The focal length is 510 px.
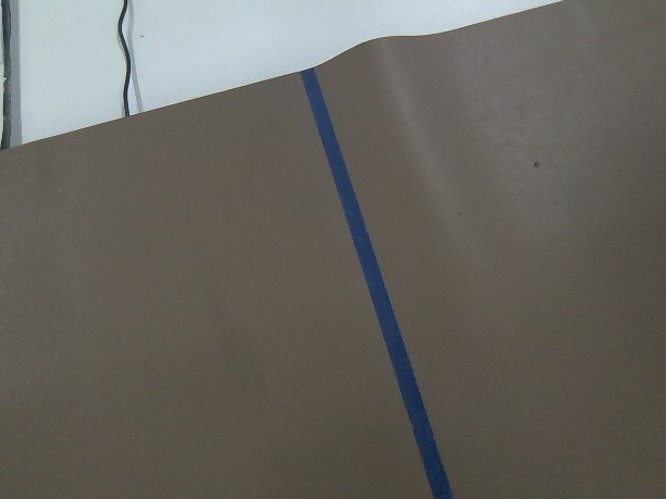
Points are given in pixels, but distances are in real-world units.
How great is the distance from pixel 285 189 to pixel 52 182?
160mm

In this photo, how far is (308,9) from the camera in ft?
1.553

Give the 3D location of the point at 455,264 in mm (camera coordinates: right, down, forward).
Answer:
(74, 9, 307)

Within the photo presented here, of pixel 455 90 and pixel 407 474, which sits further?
pixel 455 90

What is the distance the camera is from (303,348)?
297 millimetres

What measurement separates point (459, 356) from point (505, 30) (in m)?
0.233

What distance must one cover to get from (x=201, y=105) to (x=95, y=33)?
221 mm

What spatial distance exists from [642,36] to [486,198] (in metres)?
0.169

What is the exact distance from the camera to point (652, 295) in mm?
294

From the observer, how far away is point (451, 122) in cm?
33.8

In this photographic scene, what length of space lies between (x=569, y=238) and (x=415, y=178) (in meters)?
0.101

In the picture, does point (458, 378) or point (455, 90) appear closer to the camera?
point (458, 378)

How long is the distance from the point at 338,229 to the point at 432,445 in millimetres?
137

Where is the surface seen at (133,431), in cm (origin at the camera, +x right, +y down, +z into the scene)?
(-11.4, 10.4, 28.9)

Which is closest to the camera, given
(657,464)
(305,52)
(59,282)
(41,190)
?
(657,464)

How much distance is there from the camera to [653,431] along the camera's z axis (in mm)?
270

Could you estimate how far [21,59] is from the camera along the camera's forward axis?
1.597 ft

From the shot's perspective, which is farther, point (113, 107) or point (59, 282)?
point (113, 107)

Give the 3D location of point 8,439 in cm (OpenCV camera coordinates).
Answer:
(-18.8, 11.0, 29.1)

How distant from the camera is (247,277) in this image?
313 millimetres

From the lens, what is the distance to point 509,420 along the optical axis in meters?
0.277

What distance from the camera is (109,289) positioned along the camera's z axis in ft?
1.040

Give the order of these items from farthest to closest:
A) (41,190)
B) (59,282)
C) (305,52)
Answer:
(305,52) > (41,190) > (59,282)
